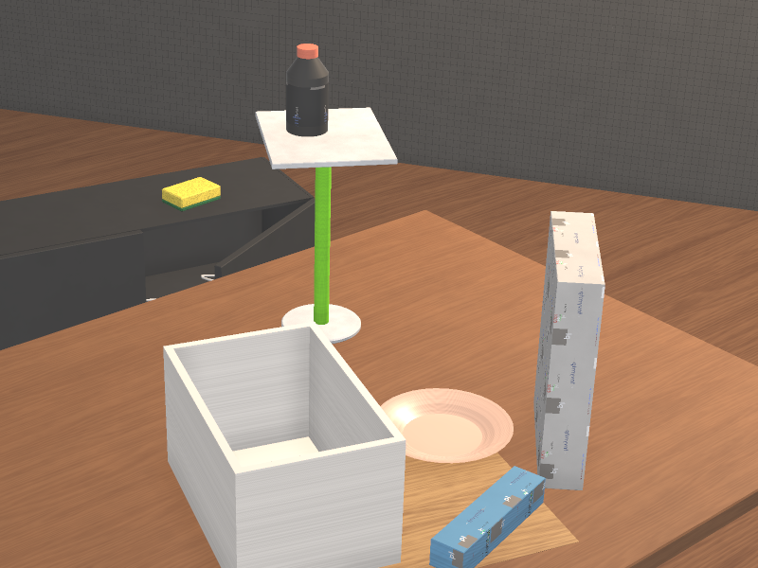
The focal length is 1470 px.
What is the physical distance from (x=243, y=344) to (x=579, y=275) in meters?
0.43

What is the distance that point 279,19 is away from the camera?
4545mm

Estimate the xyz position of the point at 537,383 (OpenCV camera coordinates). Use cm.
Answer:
(21.6, 13.6, 200.0)

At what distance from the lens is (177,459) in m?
1.85

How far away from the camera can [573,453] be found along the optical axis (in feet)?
6.07

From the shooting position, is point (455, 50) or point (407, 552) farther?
point (455, 50)

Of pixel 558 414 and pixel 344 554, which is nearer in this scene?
pixel 344 554

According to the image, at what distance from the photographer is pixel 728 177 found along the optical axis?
435.6 centimetres

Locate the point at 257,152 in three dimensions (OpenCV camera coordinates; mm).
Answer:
(-387, -417, 4677)

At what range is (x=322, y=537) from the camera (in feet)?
5.47

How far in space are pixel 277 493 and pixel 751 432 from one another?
73.8cm

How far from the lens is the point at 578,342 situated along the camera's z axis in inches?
70.02

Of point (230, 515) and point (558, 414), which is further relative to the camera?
point (558, 414)

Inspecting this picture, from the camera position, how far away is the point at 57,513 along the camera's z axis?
5.893ft

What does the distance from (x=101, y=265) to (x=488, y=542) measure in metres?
1.10

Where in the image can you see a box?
[487, 520]

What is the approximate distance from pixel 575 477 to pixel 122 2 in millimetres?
3210

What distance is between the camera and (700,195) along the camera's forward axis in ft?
14.45
